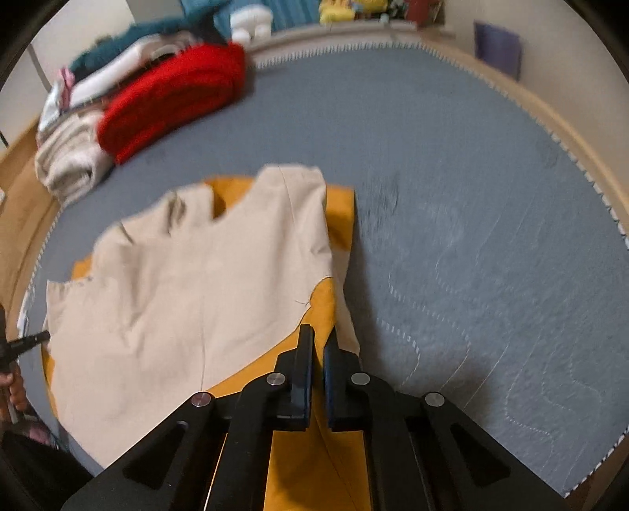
> Need depth of the folded red knitted garment from the camera. In centimetres, please.
About 52.1 centimetres
> How far away does the point at (324, 94) sit from the point where this was shot? In centimetres, please.
About 50.9 centimetres
